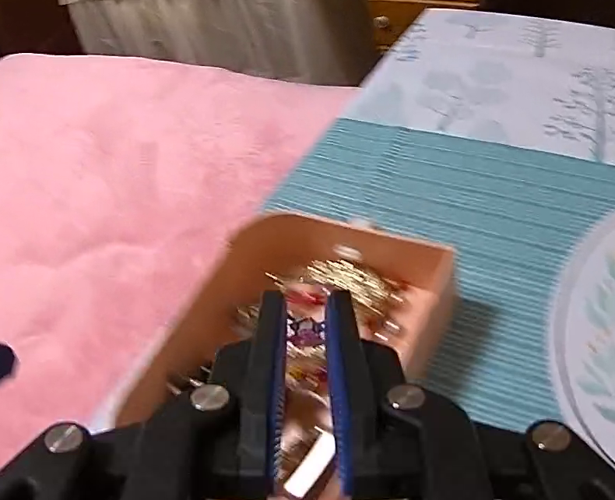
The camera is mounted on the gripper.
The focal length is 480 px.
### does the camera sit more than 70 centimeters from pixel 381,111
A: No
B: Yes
A

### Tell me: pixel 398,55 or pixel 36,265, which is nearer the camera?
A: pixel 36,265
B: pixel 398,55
B

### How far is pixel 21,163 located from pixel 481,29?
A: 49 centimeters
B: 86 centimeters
B

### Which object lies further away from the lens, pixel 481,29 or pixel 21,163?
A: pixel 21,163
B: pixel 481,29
A

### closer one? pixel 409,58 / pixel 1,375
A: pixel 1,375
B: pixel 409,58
A

